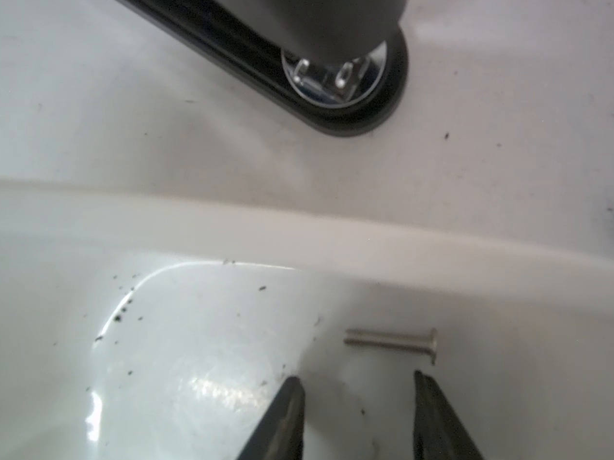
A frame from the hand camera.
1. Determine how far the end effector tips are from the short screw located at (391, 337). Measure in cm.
approximately 2 cm
